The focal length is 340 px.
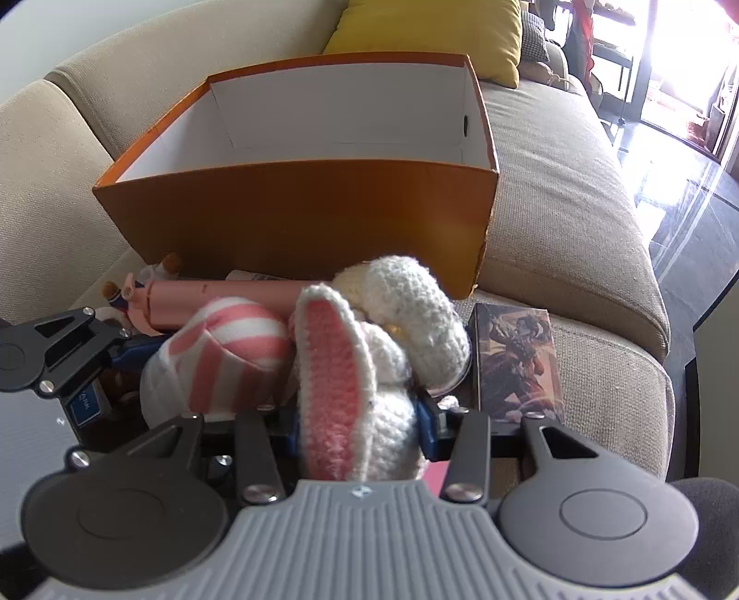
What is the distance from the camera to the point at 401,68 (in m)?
0.276

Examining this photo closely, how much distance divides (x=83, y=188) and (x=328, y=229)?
1.228 ft

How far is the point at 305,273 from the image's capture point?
0.250 metres

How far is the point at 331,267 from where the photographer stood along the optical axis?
233mm

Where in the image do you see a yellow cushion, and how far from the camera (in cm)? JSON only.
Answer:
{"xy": [425, 33], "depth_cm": 52.8}

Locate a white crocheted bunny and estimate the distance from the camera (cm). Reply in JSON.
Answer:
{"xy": [369, 369], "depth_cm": 9.2}

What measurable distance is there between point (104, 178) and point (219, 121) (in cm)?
17.8

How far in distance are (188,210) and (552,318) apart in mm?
297

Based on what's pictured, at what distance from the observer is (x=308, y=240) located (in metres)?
0.215

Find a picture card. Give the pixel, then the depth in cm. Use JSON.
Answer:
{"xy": [517, 360], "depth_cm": 19.6}

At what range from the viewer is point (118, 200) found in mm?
215

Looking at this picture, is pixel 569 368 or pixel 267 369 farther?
pixel 569 368

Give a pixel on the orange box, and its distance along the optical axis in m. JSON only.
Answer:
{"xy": [323, 213], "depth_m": 0.190}

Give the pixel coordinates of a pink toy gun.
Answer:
(221, 291)

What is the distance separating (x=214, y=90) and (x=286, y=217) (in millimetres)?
272

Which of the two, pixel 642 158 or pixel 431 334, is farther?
pixel 642 158

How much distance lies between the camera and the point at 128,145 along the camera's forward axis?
353 mm

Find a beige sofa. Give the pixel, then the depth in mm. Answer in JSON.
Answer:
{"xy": [554, 194], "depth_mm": 319}

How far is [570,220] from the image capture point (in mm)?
296

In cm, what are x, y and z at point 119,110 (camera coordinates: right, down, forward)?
(-34.8, -28.2, 32.7)

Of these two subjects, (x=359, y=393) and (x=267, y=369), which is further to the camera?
(x=267, y=369)

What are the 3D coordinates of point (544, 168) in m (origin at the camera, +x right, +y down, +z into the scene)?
(0.211, -0.170, 0.347)

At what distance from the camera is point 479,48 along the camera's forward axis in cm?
50.1
